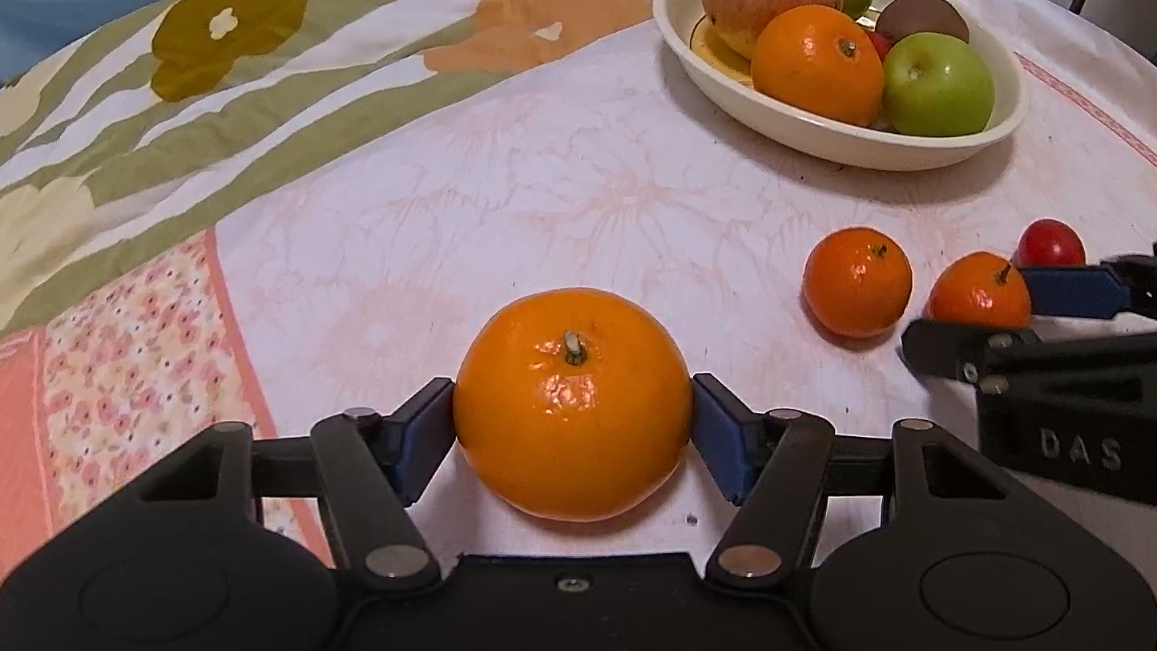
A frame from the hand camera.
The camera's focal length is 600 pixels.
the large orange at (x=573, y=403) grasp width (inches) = 2
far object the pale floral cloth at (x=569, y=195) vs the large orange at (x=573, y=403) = pale floral cloth
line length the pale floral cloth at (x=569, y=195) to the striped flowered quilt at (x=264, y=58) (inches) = 24
